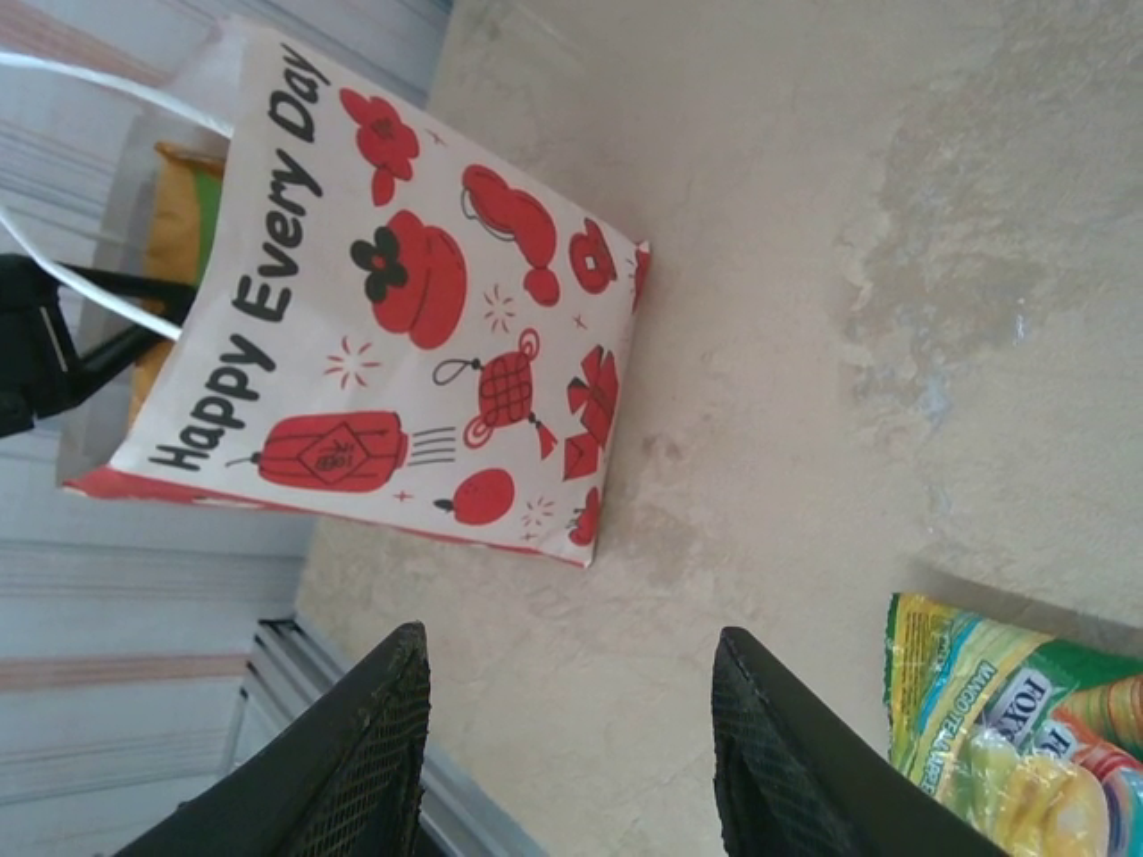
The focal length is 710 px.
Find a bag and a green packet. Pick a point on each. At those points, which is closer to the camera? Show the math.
Bag: at (399, 356), depth ≈ 29.1 cm
Green packet: at (1013, 722), depth ≈ 24.1 cm
Compare the depths: 24.1 < 29.1
Answer: green packet
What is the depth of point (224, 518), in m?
0.707
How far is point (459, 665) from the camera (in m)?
0.500
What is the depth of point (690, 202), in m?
0.427
